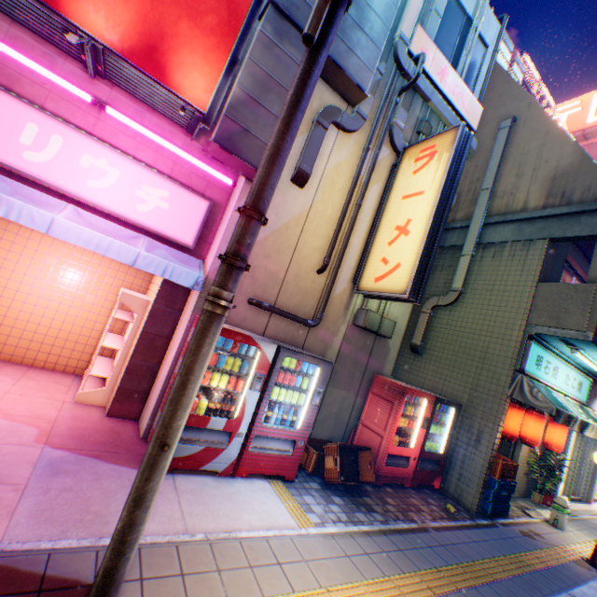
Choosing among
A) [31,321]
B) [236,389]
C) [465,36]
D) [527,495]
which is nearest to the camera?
[236,389]

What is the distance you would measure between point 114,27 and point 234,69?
162 centimetres

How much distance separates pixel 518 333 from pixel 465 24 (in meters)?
8.06

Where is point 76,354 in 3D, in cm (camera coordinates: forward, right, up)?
(619, -460, -115)

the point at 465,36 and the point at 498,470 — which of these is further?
the point at 465,36

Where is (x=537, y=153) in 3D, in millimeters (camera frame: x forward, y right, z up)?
(8141, 6525, 3956)

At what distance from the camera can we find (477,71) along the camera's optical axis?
26.9ft

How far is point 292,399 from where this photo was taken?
5.05 metres

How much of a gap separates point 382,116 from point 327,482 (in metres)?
7.59

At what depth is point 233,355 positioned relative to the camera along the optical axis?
467 centimetres

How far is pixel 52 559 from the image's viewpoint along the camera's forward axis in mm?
2385

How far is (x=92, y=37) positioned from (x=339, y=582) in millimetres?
7079

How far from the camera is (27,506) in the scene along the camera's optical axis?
2.77 metres

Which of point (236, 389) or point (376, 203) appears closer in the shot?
point (236, 389)

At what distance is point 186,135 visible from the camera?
16.8 ft

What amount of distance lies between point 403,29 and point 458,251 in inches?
225

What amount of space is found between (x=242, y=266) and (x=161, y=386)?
10.9 ft

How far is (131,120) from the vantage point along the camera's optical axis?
4.70m

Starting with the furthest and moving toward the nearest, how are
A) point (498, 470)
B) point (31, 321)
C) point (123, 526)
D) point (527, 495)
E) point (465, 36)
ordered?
1. point (527, 495)
2. point (465, 36)
3. point (498, 470)
4. point (31, 321)
5. point (123, 526)

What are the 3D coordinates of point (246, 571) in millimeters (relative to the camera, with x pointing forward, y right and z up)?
(2926, -507, -2674)

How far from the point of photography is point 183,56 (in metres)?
4.30

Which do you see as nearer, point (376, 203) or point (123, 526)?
point (123, 526)

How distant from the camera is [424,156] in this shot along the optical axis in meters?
5.91
